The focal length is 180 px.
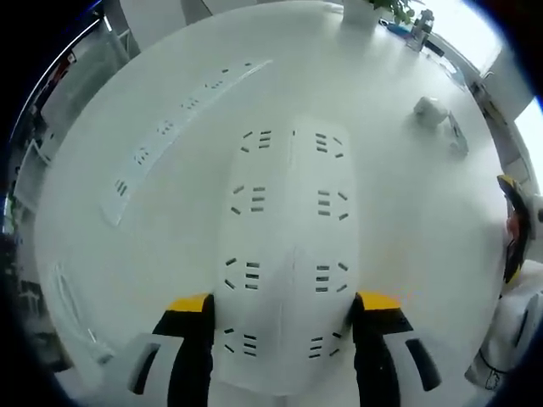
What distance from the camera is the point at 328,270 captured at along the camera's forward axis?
0.313ft

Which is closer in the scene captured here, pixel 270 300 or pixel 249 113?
pixel 270 300

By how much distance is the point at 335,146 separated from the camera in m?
0.118

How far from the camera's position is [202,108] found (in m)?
0.166

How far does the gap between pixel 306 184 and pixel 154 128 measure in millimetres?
196

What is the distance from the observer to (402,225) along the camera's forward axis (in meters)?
0.134

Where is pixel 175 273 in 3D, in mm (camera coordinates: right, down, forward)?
(-84, 49, 122)

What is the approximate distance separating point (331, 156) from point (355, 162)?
5.0 cm

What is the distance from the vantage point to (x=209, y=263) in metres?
0.125

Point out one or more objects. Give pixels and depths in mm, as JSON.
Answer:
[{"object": "white counter", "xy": [408, 237], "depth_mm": 131}, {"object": "white power strip", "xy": [286, 254], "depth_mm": 93}]

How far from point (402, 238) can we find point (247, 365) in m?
0.156

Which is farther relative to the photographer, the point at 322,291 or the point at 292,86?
the point at 292,86

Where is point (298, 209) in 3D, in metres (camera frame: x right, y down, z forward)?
(0.010, -0.002, 0.099)

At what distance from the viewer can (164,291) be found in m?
0.117

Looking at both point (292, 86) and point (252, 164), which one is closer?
point (252, 164)

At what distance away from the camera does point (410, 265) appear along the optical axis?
4.91 inches

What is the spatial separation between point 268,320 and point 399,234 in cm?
12.7

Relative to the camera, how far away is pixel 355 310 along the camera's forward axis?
0.090 m
